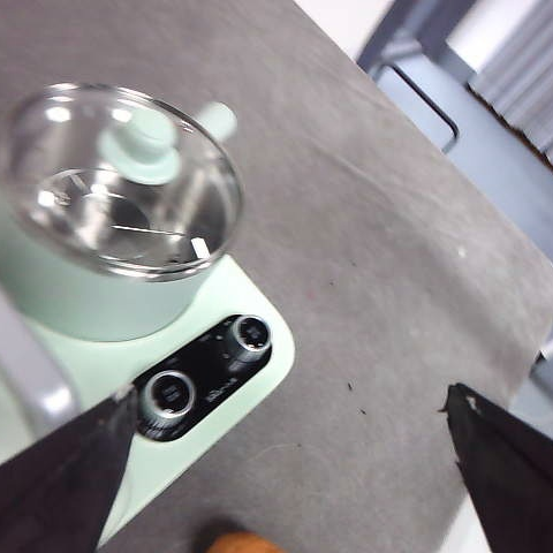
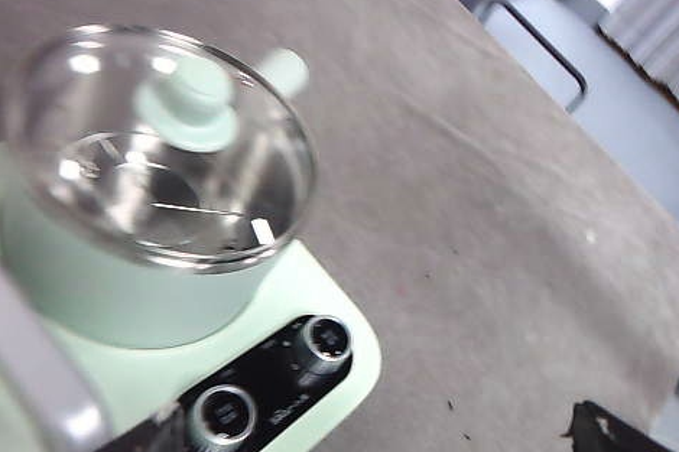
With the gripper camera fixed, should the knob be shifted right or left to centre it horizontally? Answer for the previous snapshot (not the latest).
right
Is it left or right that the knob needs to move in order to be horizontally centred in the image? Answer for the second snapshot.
right
